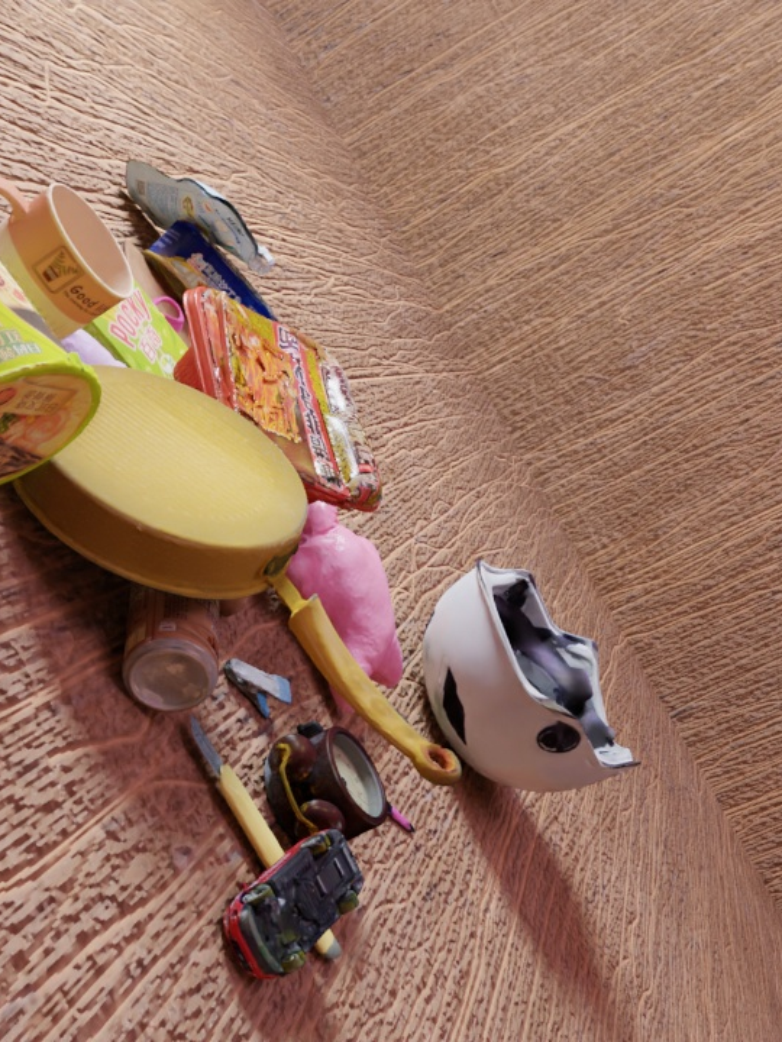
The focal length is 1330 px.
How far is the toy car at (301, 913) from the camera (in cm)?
79.9
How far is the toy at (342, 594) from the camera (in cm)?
113.9
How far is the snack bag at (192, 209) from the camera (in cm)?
125.8
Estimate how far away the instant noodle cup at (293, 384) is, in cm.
103.2
